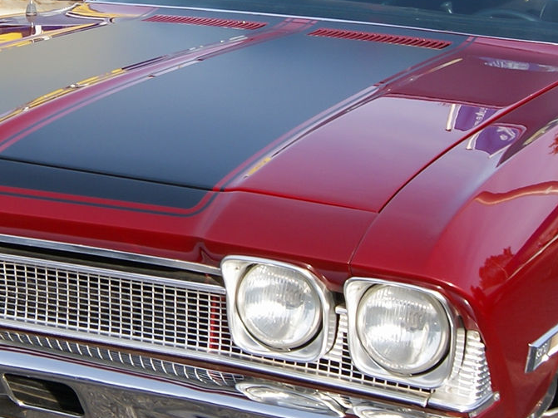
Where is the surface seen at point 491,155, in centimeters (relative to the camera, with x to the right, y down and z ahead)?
(44, -11, 263)

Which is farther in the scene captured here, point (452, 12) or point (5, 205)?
point (452, 12)

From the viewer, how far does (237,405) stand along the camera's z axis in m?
2.39

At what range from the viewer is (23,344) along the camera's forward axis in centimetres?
261

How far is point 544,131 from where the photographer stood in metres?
2.81

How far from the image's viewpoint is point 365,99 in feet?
9.87

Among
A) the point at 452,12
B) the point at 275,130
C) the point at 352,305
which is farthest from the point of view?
the point at 452,12

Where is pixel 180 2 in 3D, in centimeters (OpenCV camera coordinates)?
(-32, -67, 408)

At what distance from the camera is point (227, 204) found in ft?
7.99

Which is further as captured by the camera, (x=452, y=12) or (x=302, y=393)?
(x=452, y=12)

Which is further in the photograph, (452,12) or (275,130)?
(452,12)

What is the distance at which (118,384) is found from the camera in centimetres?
247

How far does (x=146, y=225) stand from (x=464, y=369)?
0.66 meters

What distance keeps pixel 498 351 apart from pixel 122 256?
743mm

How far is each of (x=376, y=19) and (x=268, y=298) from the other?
5.31ft

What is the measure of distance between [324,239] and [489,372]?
0.40m

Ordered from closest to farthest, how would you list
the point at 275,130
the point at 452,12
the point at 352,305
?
1. the point at 352,305
2. the point at 275,130
3. the point at 452,12

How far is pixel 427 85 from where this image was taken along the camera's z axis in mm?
3139

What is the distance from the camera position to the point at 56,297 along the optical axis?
258 centimetres

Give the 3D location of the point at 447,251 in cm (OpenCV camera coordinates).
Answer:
(30, 8, 229)

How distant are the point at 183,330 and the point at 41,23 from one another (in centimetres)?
172

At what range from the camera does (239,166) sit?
2.57 meters

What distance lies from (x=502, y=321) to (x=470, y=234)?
169 mm
